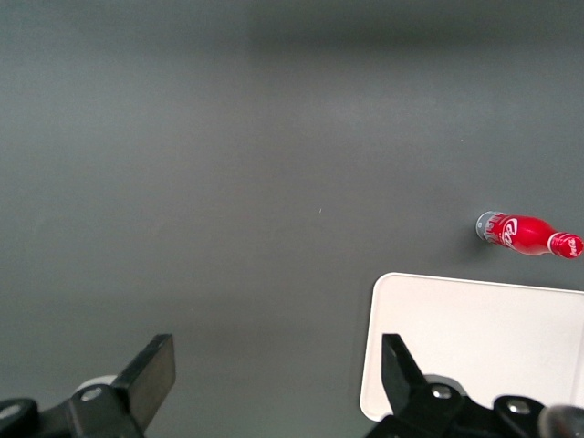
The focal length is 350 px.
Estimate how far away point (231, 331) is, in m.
0.60
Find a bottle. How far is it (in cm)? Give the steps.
Pixel: (530, 236)
Edge pixels: (527, 253), (533, 217)
Apparent span = sqrt((533 - 527)^2 + (253 - 217)^2) = 36 px
Physical span: about 4.9 cm
Distance from the camera = focal length * physical span / apparent span = 350 * 4.9 / 36 = 47.6 cm
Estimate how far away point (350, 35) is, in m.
0.54
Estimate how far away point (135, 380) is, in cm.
11.0
